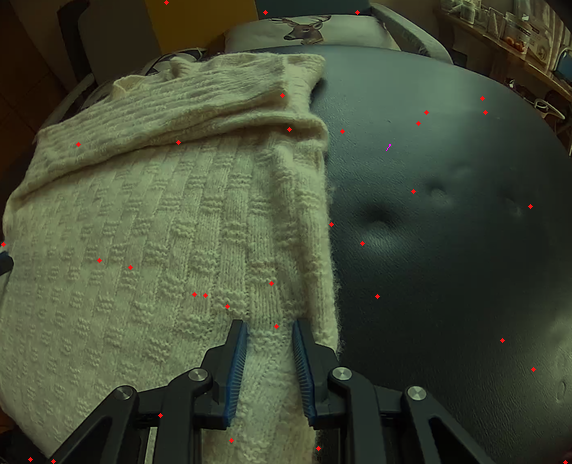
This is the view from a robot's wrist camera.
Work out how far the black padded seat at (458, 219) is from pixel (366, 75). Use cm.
20.7 centimetres.
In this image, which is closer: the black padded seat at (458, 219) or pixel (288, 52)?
The black padded seat at (458, 219).
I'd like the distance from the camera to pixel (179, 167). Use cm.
18.7 centimetres.
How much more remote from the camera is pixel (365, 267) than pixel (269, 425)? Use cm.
4.8 centimetres.
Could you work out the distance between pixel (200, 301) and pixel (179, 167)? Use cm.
11.5 centimetres.
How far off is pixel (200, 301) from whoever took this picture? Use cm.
13.2 centimetres.
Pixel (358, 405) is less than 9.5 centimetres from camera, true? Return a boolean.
True
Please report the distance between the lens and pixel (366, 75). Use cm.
24.9 centimetres.
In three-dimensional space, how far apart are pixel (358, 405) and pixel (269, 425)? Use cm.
6.0 centimetres.
